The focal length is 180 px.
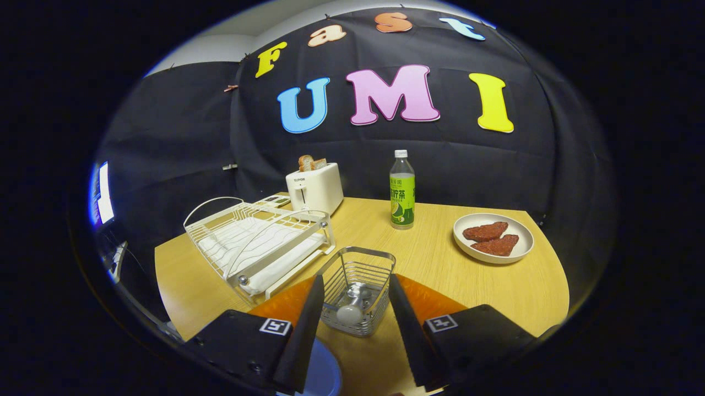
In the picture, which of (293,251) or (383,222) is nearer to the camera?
(293,251)

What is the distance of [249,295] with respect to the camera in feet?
0.742

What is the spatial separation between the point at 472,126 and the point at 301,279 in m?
0.722

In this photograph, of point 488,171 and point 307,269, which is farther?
point 488,171

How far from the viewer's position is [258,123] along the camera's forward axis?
82.4 cm

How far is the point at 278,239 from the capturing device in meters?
0.423

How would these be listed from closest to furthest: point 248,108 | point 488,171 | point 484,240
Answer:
point 484,240 → point 488,171 → point 248,108

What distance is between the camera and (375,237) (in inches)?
16.35

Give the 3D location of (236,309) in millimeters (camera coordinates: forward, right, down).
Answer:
(196, -202, 200)

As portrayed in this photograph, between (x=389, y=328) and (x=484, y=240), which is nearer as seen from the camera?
(x=389, y=328)

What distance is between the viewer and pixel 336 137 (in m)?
0.691

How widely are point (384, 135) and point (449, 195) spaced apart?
356 millimetres

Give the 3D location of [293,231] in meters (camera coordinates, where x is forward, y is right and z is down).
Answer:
(0.458, -0.173, 0.081)

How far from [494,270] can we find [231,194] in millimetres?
1314

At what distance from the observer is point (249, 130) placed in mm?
868

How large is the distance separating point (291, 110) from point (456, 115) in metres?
0.722

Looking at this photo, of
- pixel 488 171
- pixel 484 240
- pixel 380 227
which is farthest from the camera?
pixel 488 171

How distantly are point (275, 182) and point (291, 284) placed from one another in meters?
0.811

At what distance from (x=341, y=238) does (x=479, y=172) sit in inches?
21.51

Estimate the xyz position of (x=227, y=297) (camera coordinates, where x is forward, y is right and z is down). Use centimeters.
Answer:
(22.1, -24.1, 19.5)

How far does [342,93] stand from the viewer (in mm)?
598

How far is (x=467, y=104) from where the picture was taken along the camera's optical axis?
45.2 centimetres

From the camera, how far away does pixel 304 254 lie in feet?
1.104
